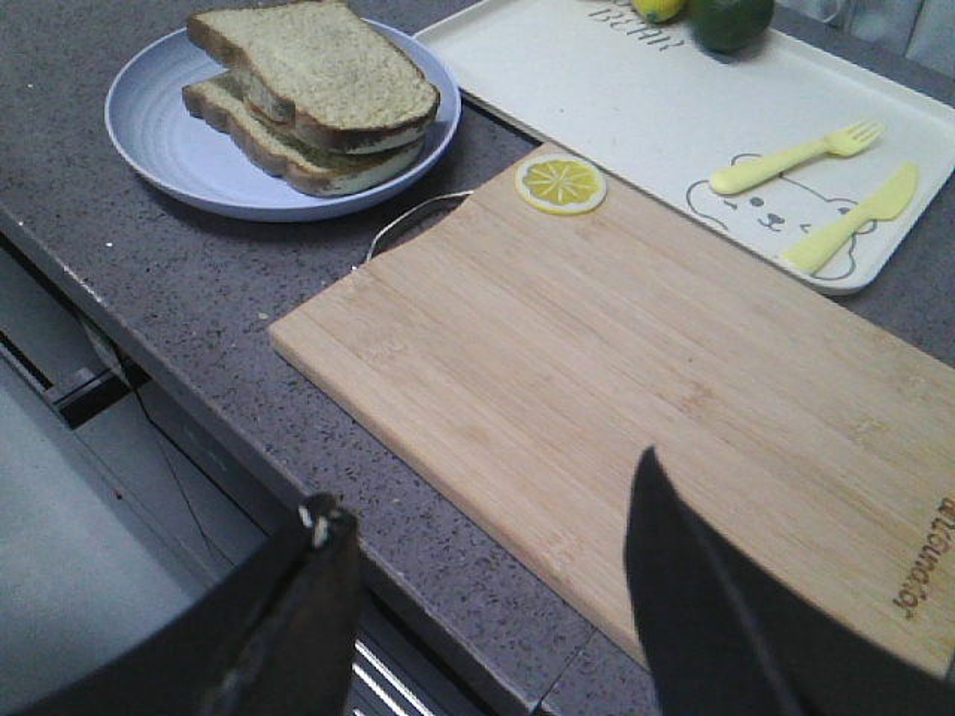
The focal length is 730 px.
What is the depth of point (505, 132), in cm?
53.2
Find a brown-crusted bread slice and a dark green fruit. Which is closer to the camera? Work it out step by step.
Brown-crusted bread slice: at (330, 81), depth ≈ 45.3 cm
Dark green fruit: at (727, 26), depth ≈ 58.6 cm
Depths: 45.3 < 58.6
Closer to the camera: brown-crusted bread slice
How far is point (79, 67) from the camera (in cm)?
54.2
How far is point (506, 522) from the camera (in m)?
0.319
